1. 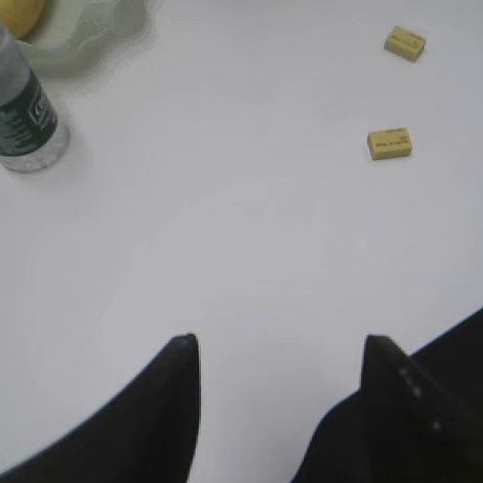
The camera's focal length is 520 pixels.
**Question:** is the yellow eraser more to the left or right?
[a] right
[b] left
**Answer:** a

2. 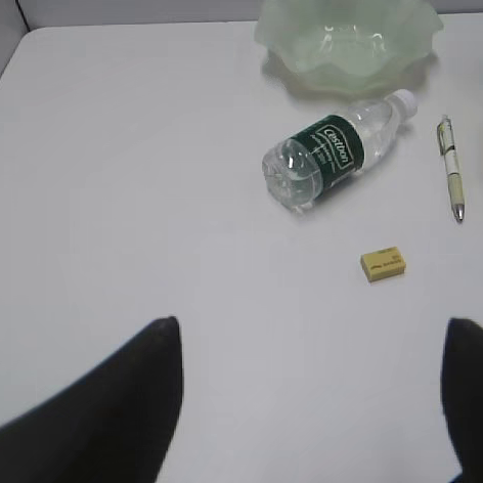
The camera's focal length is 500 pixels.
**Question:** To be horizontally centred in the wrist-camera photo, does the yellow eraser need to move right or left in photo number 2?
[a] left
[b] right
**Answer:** a

